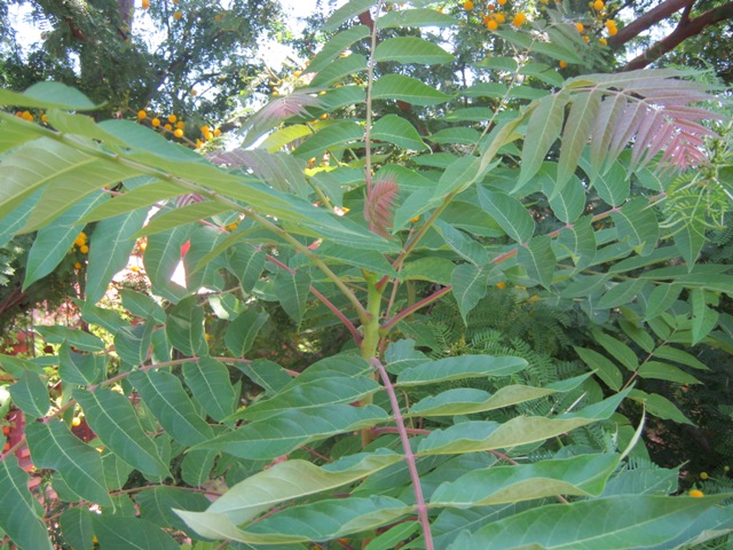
Which object, the green leaflet seen at 304,521 or the reddish new growth seen at 380,205, has more distance to the camera?
Answer: the reddish new growth
Along whichever side is longest, how long is the green leaflet seen at 304,521? (in metres)
Answer: 0.135 m
How long is the shaded leaf seen at 460,369 physically? (in metres)
Answer: 0.097 m
